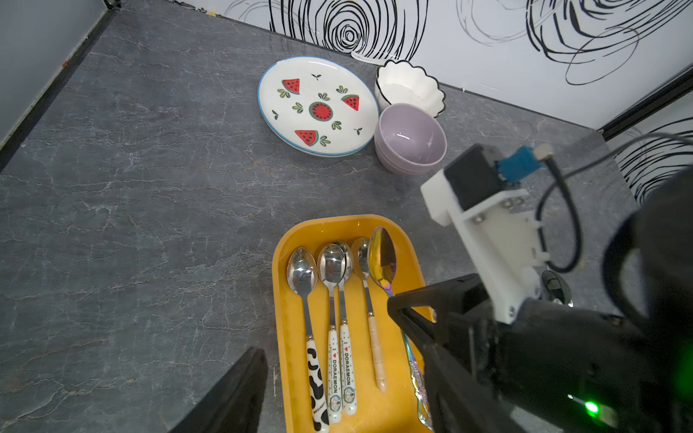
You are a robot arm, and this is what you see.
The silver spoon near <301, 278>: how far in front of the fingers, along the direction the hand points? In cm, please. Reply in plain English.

Ignoring sideways offset, the silver spoon near <301, 278> is ahead of the fingertips along the tool axis by 16.8 centimetres.

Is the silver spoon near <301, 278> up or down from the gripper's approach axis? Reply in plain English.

For pointing at the silver spoon near <301, 278>, the required vertical shift in the gripper's frame is down.

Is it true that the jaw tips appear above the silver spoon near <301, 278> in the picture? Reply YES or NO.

NO.

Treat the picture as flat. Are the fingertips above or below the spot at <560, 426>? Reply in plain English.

The fingertips appear above the spot at <560, 426> in the picture.

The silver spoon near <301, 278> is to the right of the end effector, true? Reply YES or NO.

NO

